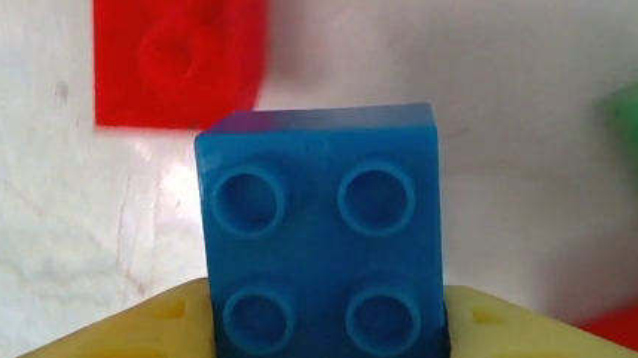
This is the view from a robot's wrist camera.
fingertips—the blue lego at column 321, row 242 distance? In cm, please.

2.5 centimetres from the fingertips.

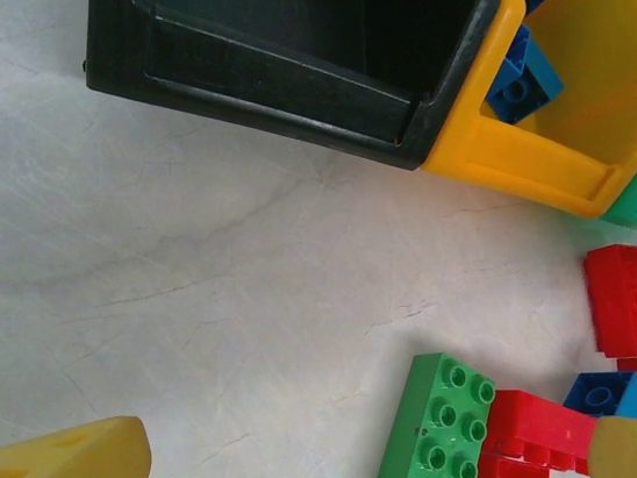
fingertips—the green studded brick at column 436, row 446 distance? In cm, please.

8.7 centimetres from the fingertips.

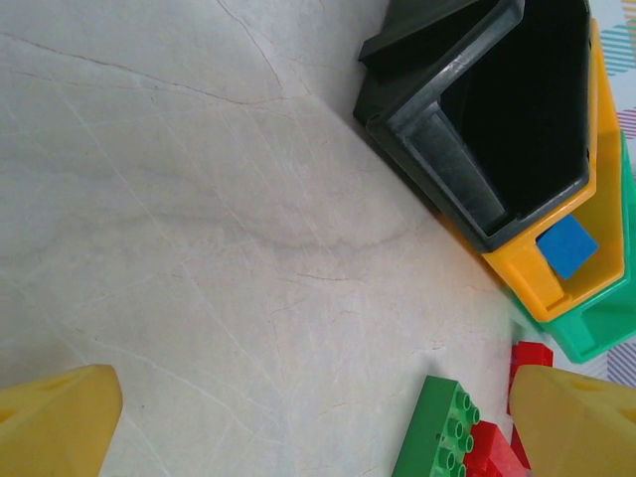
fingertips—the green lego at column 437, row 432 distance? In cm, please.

14.3 centimetres from the fingertips.

